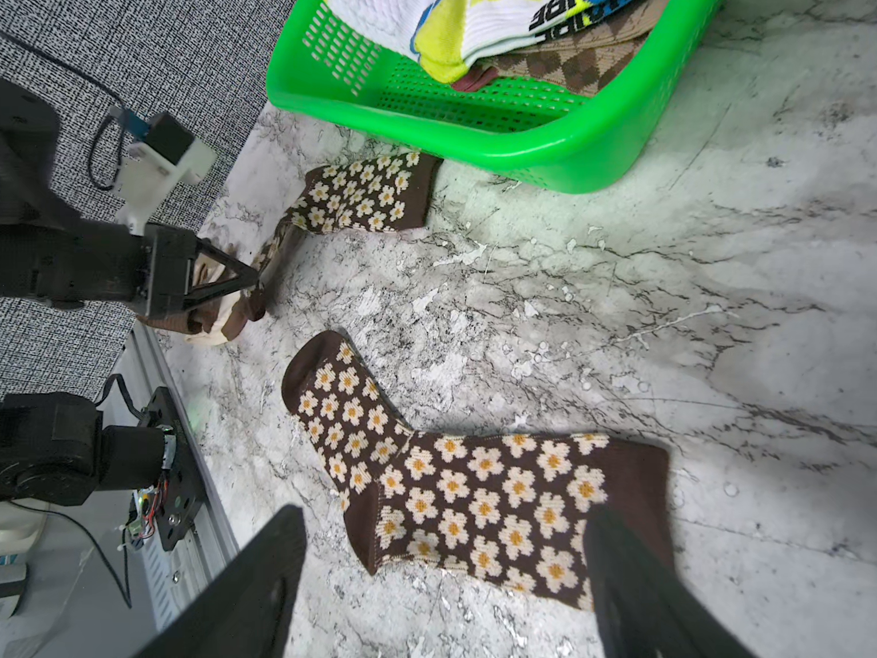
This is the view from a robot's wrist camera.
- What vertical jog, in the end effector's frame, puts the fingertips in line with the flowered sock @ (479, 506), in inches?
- 4.6 inches down
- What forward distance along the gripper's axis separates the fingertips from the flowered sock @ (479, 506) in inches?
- 3.9 inches
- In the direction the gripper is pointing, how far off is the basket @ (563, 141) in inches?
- 4.5 inches
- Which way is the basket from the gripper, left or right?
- right
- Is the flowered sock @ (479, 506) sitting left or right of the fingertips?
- right
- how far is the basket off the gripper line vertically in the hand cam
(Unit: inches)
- 3.0 inches up
